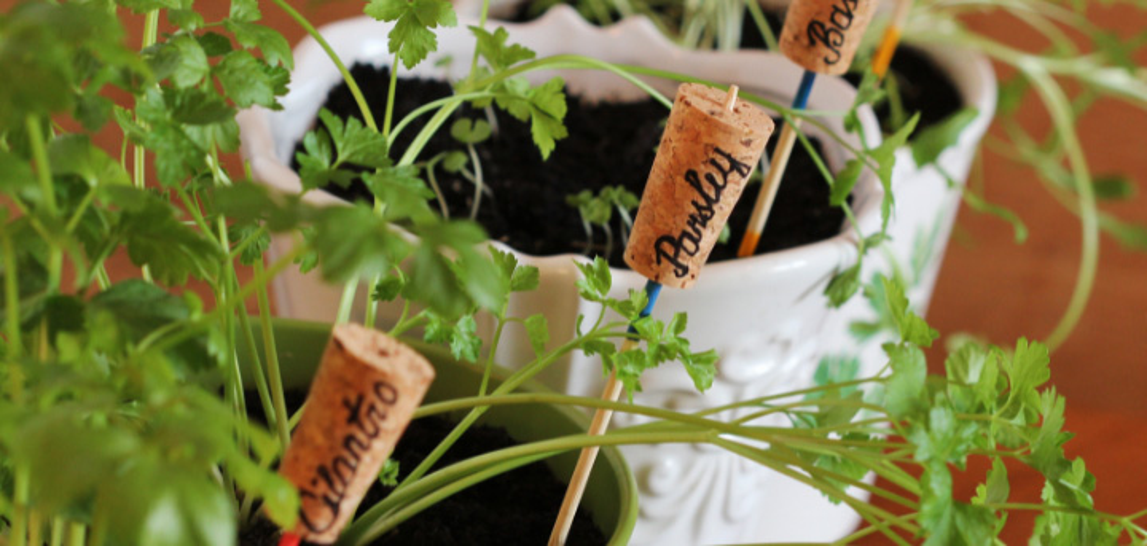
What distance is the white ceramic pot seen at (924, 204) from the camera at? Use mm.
I'd say 464 millimeters.
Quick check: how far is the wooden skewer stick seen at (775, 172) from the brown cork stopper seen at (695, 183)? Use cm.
It's about 8.0 centimeters.
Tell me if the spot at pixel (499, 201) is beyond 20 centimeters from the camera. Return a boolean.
true
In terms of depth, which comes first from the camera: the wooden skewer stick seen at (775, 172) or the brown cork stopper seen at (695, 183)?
That would be the brown cork stopper.
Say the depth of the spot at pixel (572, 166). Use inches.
Its depth is about 19.1 inches.
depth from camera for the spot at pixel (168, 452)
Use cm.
I'd estimate 26.7 centimeters.
